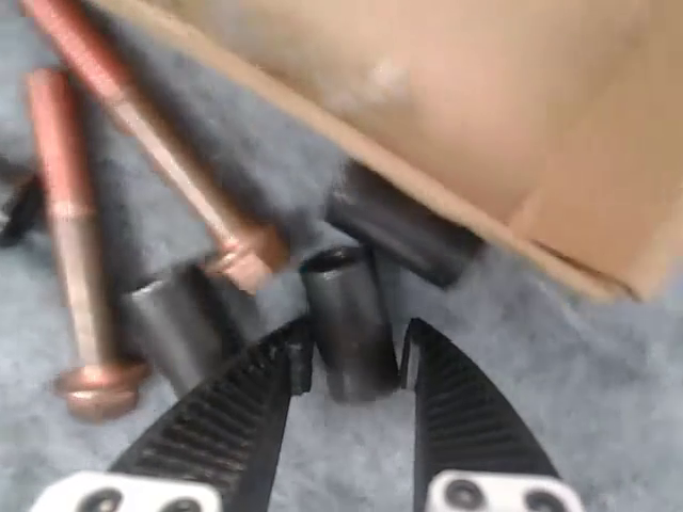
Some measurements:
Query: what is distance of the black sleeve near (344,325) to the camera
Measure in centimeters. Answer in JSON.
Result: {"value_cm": 10.9}
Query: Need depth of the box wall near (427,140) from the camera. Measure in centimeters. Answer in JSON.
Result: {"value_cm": 11.6}
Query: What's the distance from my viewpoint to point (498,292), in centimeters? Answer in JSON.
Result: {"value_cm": 12.9}
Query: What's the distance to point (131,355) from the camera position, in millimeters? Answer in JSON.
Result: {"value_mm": 115}
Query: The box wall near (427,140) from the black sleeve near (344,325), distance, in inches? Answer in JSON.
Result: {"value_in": 1.9}
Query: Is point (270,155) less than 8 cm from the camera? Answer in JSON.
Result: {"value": false}
